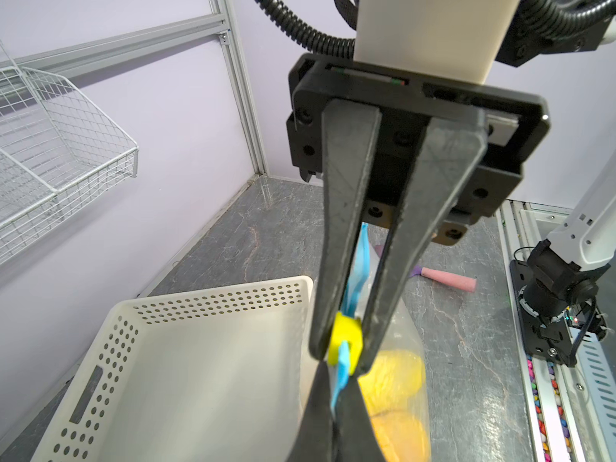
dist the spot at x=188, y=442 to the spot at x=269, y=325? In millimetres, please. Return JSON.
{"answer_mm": 186}
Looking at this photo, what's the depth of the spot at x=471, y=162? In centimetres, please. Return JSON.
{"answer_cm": 7.7}
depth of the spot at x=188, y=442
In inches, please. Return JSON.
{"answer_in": 15.3}
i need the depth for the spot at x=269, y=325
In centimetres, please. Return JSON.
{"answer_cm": 49.2}
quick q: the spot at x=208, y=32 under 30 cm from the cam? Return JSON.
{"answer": false}
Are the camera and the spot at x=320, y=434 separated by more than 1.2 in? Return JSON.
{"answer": true}
